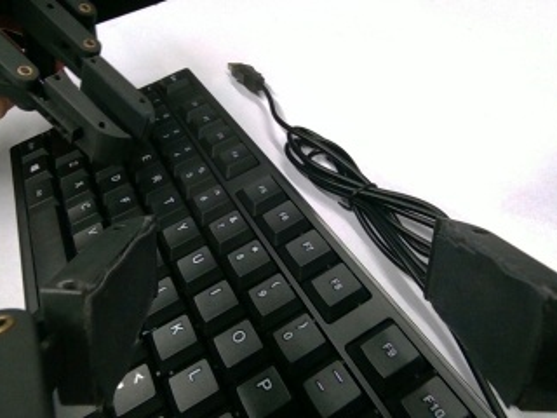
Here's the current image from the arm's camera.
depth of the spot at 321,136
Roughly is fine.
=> Approximately 22 cm.
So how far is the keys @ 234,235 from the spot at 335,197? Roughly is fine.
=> Approximately 6 cm.
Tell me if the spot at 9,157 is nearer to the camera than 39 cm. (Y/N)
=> Y.
